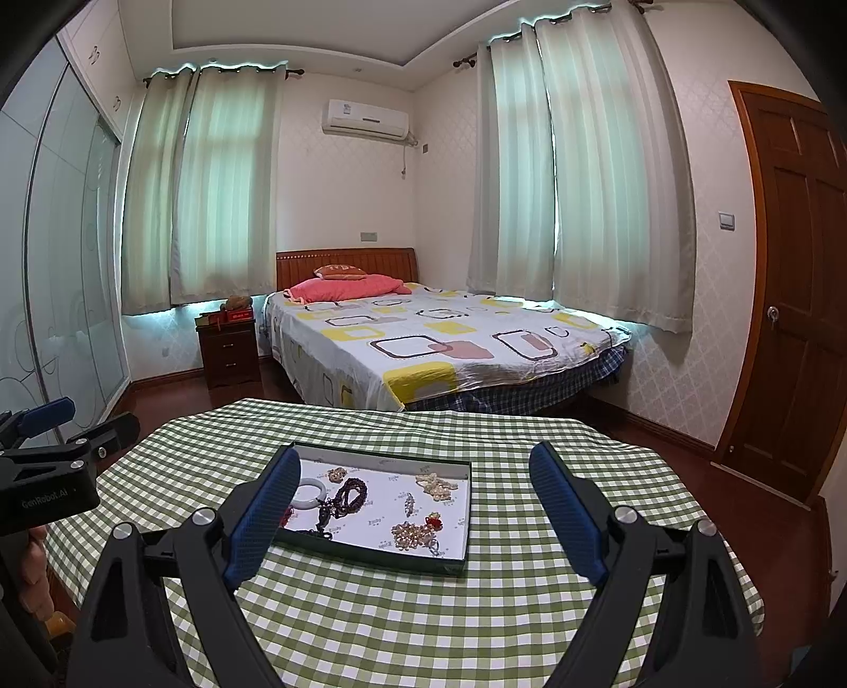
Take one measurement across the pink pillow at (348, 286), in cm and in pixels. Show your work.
Physical size ≈ 95.7 cm
Endpoints: (283, 293), (403, 281)
Size in pixels = √((403 − 283)² + (293 − 281)²) = 121 px
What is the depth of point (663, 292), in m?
1.216
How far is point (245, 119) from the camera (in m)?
1.828
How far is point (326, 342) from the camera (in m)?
1.164
